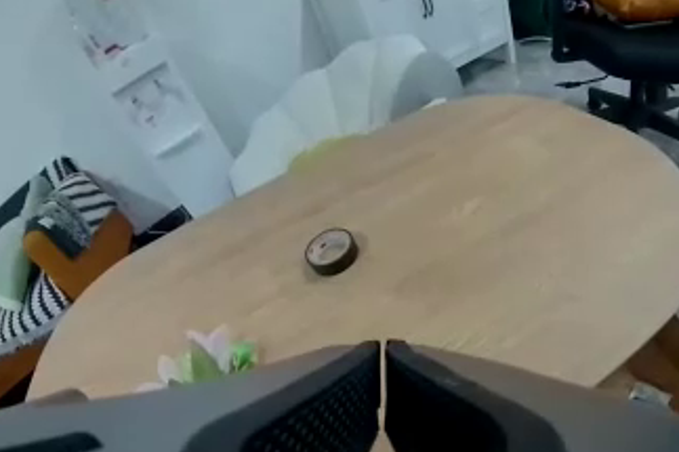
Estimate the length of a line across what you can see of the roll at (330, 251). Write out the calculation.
Physical size ≈ 5.8 cm
Endpoints: (309, 267), (354, 236)
Apparent size = √((354 − 309)² + (267 − 236)²) = 55 px
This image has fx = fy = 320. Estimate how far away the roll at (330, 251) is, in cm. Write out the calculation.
Distance from the camera = focal length × physical size ÷ apparent size = 320 × 5.8 ÷ 55 = 33.7 cm
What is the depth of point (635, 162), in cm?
31.0
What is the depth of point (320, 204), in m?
0.435
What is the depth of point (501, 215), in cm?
31.9
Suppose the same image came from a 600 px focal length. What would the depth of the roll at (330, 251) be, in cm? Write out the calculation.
Distance from the camera = focal length × physical size ÷ apparent size = 600 × 5.8 ÷ 55 = 63.3 cm
